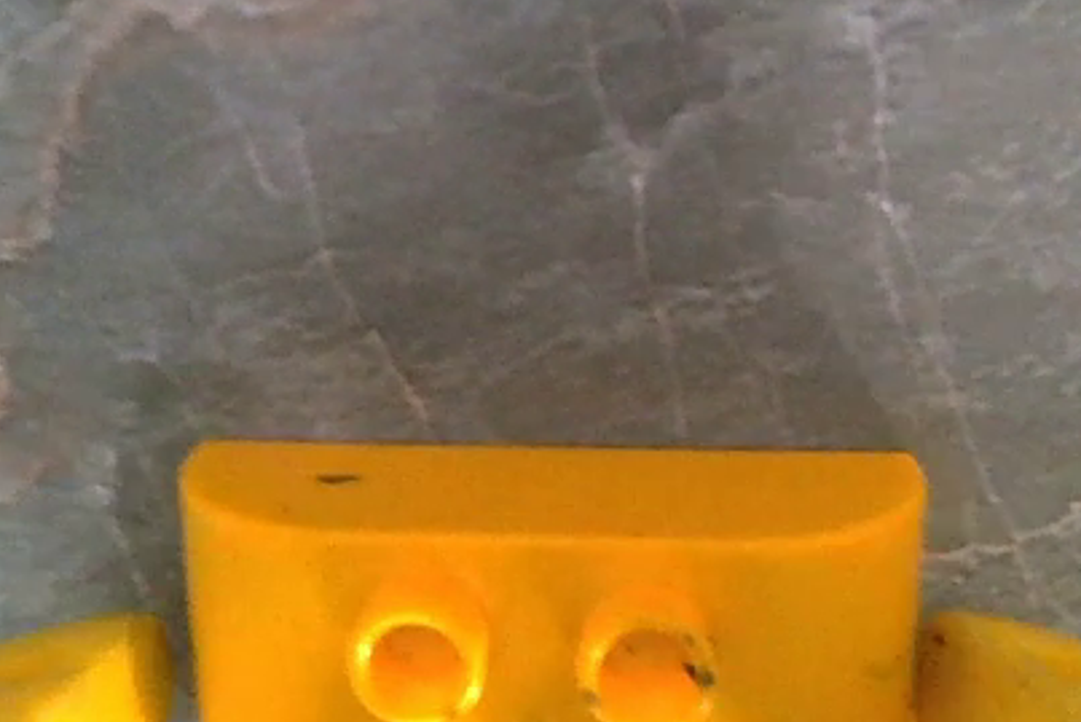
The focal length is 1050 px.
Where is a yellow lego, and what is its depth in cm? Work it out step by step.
Pixel: (510, 680)
Edge pixels: (198, 678), (911, 691)
Size in the image = √((911 − 198)² + (691 − 678)²) = 713 px
Physical size ≈ 5.8 cm
Depth = focal length × physical size / size in the image = 1050 × 5.8 / 713 = 8.5 cm
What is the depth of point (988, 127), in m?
0.084
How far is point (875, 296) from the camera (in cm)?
8.8
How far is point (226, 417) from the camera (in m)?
0.094
